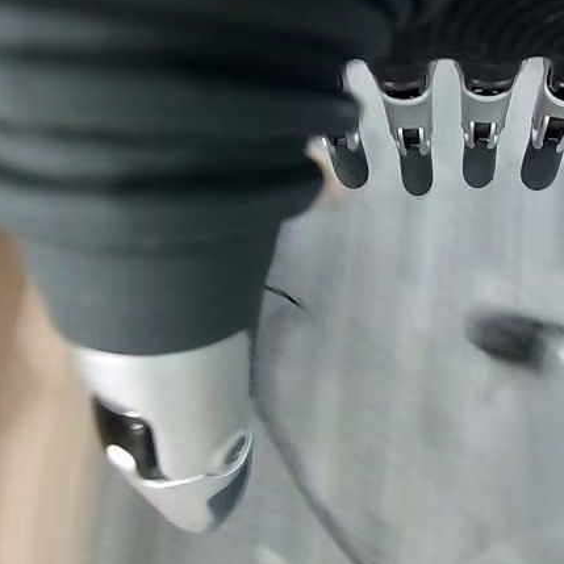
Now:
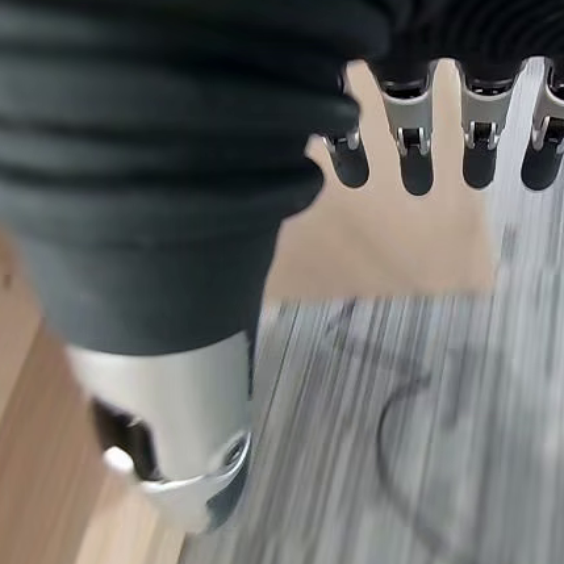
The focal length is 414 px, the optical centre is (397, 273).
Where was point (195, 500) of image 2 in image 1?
on the gripper
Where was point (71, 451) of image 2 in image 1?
out of view
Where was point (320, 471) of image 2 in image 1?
hidden
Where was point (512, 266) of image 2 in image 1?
hidden
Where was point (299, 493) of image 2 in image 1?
hidden
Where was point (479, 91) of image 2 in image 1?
on the gripper
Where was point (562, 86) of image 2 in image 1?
on the gripper
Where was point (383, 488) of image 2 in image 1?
hidden
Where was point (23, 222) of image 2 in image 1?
on the gripper
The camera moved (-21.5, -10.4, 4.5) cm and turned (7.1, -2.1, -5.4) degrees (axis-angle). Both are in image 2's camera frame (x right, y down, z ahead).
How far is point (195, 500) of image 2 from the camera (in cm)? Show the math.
Same point in image 1: it moves with the camera, so can't triangulate
Depth by eye: about 8.8 cm
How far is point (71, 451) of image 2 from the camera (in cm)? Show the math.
Same point in image 1: out of view, so can't triangulate
Depth by eye: about 64.2 cm
